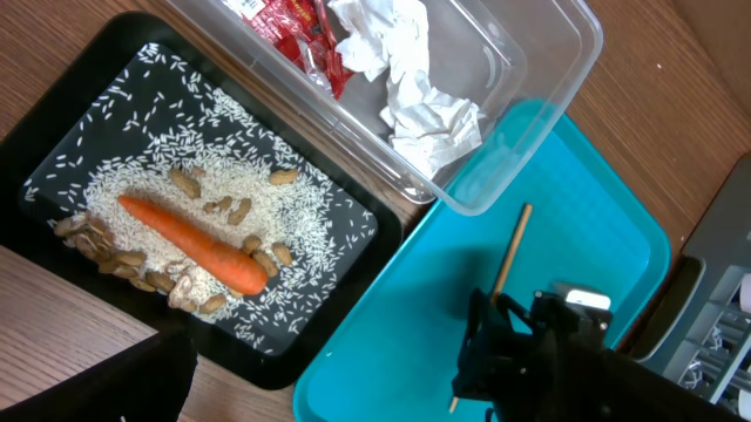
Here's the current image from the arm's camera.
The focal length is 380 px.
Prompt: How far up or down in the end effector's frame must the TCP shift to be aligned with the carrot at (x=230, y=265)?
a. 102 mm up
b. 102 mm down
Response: b.

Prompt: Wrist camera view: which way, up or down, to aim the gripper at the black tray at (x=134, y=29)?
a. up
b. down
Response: a.

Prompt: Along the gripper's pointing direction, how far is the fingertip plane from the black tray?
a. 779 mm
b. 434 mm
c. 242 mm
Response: c.

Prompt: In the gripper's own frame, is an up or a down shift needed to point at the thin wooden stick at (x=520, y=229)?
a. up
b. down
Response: b.

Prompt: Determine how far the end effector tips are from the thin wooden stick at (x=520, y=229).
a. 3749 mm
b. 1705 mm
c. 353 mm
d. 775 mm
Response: c.

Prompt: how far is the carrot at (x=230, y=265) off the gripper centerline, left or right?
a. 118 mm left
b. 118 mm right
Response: a.

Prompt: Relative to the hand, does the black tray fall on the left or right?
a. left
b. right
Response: a.

